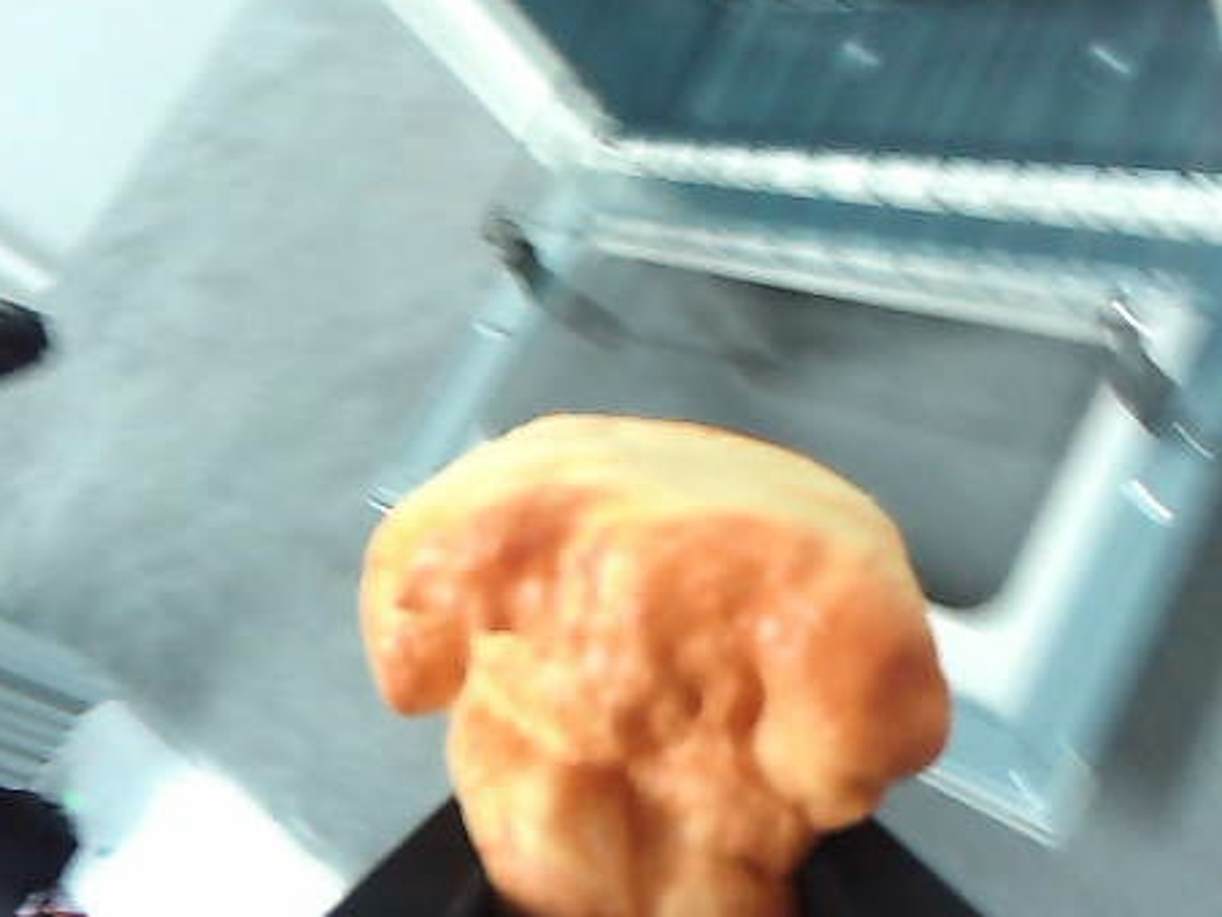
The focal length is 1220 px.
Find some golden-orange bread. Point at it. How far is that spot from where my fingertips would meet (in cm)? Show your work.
Where the fingertips would meet: pixel (650, 773), depth: about 12.3 cm
Golden-orange bread: pixel (663, 672), depth: about 8.4 cm
Forward = object depth - fingertip depth = 8.4 - 12.3 = -3.9 cm
Right of the fingertips: about 0.1 cm
Down from the fingertips: about -1.6 cm
Total distance = sqrt(forward^2 + right^2 + down^2) = sqrt((-3.9)^2 + 0.1^2 + (-1.6)^2) = 4.2 cm
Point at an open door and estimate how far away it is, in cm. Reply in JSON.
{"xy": [1028, 645], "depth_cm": 31.3}
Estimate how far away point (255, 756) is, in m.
0.508
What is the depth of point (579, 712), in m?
0.084
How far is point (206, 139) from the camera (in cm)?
82.5
